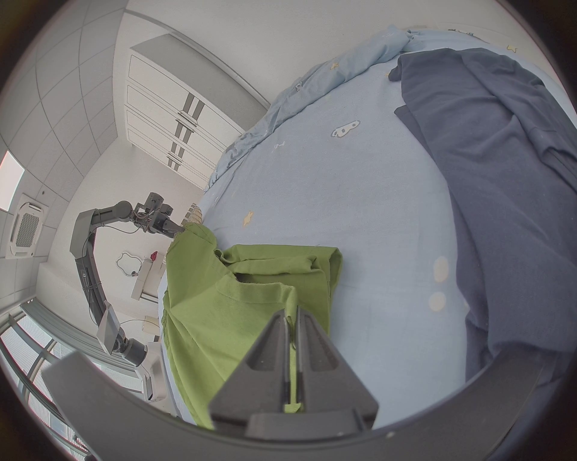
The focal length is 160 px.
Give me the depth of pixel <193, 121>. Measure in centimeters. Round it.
117
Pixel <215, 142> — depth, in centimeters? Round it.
139
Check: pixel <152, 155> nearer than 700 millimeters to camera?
Nope
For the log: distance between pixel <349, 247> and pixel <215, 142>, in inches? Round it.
69
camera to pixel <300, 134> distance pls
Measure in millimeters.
331
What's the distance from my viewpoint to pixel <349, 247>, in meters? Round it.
0.12
